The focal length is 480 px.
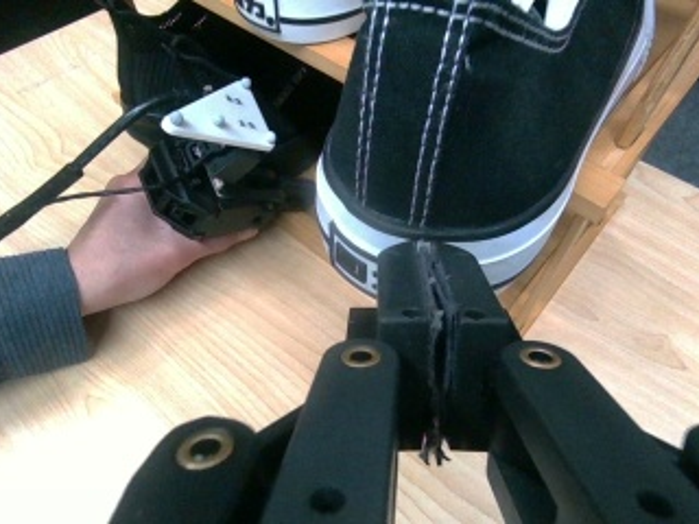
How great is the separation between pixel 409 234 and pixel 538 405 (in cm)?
6.7

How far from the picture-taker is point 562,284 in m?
0.371

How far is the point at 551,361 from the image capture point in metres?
0.070

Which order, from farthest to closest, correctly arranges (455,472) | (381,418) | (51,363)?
1. (51,363)
2. (455,472)
3. (381,418)

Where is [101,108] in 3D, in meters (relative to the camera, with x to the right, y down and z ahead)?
(-0.257, -0.160, 0.505)

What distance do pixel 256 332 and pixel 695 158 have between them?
55.78 inches

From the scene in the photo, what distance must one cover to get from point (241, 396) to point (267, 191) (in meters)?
0.149

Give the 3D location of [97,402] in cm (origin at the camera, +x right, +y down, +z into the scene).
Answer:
(-17.1, 9.6, 33.1)

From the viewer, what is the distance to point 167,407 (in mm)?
327

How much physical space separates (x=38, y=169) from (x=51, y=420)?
25.2 cm

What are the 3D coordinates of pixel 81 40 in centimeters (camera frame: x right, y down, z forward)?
(-31.7, -26.4, 57.8)

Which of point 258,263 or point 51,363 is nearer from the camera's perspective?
point 51,363

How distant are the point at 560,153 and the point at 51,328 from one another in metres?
0.315

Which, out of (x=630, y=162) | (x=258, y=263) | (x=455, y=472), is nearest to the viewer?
(x=630, y=162)

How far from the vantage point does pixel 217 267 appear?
1.280ft

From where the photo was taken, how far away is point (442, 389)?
3.30 inches

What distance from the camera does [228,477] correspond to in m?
0.053

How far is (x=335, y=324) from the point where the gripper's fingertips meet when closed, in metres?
0.250

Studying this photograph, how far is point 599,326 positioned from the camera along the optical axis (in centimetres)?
35.1

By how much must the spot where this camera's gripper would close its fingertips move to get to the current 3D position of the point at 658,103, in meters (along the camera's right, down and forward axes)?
(0.105, -0.068, 0.066)

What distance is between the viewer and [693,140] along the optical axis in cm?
130.4

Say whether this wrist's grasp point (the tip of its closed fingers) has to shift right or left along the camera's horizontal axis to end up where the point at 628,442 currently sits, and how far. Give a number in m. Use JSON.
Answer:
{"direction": "right", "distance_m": 0.017}

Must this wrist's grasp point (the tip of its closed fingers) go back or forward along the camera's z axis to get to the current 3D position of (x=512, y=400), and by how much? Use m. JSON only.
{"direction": "back", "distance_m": 0.045}

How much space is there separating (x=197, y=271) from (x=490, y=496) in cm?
26.9

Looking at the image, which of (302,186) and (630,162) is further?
(302,186)

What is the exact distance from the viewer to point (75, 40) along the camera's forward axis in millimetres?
578

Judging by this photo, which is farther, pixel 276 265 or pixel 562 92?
pixel 276 265
